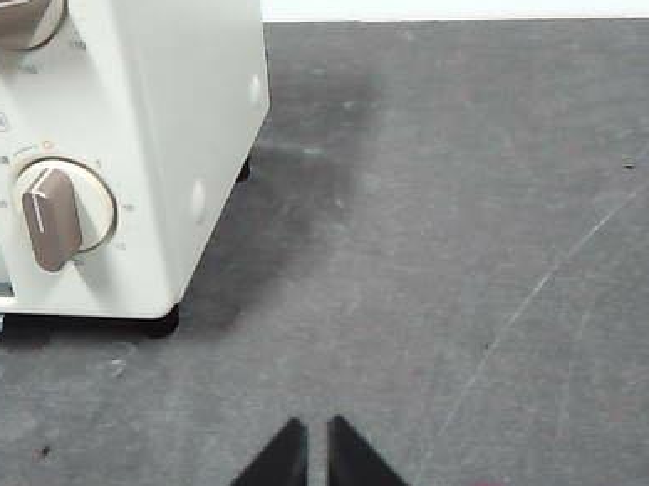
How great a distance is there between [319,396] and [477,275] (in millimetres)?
107

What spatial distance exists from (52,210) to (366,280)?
0.505 ft

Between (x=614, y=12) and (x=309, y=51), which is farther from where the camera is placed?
(x=614, y=12)

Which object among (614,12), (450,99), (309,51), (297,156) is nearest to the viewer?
(297,156)

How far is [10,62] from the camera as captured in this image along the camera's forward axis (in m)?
0.239

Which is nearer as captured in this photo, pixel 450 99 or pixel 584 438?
pixel 584 438

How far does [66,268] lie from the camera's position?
0.284m

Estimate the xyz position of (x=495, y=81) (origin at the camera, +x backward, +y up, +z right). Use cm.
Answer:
(-55.8, 11.8, 12.5)

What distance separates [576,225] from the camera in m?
0.389

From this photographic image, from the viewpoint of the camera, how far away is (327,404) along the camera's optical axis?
0.945ft

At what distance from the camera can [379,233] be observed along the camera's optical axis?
39.0cm

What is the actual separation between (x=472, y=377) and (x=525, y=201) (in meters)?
0.145

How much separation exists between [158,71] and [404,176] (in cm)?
20.9

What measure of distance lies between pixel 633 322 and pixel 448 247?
0.093m

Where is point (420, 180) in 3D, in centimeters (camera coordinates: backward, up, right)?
(-43.6, 3.6, 5.5)

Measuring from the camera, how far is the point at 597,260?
362mm

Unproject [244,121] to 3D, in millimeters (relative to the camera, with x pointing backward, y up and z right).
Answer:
(-376, 60, -40)

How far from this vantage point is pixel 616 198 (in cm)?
40.9

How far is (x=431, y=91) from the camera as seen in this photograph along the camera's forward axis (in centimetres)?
54.7

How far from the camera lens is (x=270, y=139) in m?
0.490

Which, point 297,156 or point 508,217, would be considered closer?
point 508,217

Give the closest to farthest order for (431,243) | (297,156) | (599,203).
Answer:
1. (431,243)
2. (599,203)
3. (297,156)

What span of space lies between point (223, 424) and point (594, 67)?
0.427m
